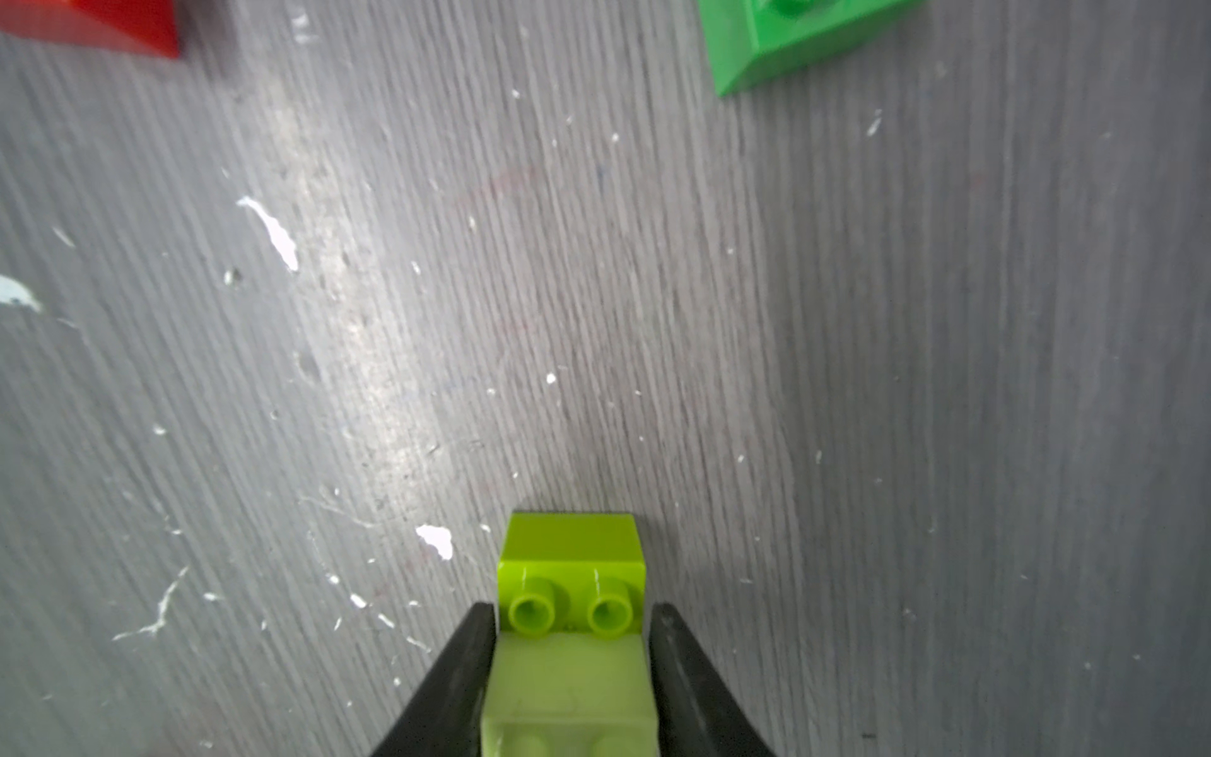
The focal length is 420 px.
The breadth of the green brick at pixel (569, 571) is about 0.030 metres.
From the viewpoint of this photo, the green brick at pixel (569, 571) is 0.085 metres away.
